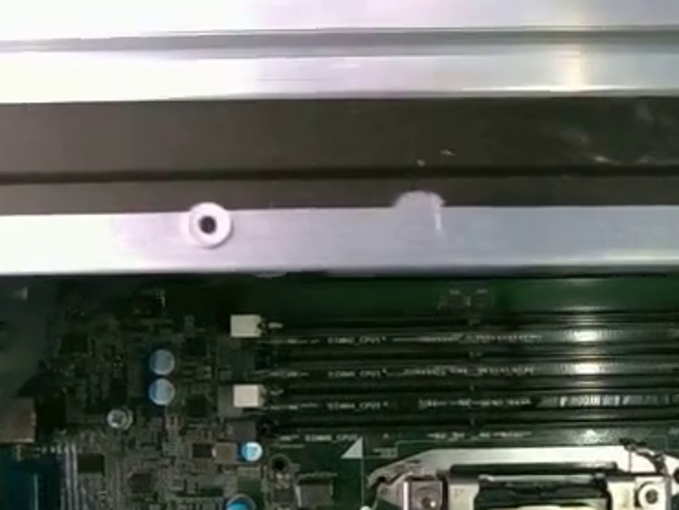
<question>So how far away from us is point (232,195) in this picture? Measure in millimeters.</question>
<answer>About 79 mm</answer>
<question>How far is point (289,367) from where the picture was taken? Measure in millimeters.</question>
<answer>About 221 mm</answer>
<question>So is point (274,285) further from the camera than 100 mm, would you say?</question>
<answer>Yes</answer>
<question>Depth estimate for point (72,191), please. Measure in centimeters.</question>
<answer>About 7.8 cm</answer>
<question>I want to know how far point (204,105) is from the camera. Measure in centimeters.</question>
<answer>About 7.9 cm</answer>
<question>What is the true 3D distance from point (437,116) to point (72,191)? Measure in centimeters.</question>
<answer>About 4.0 cm</answer>
